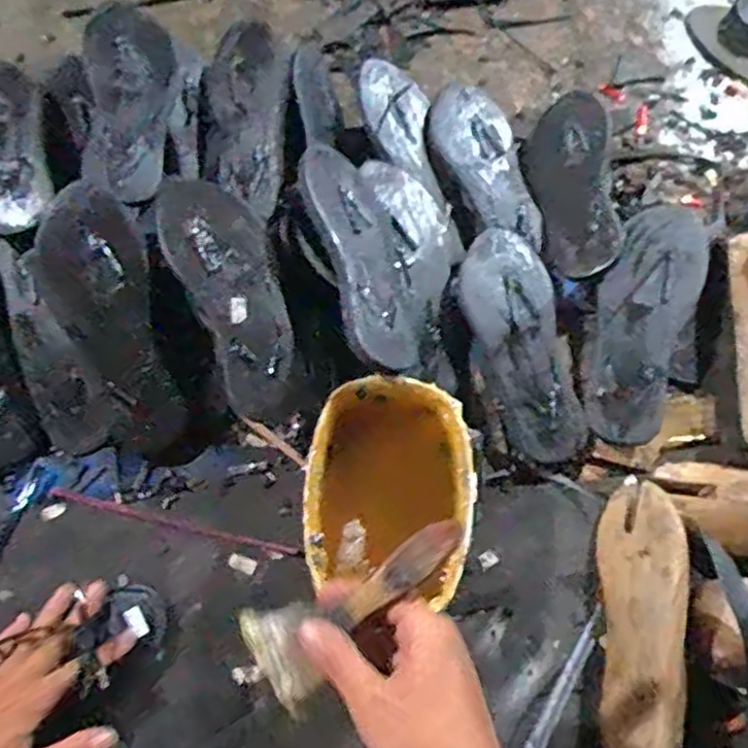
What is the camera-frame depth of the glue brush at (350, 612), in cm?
40.8
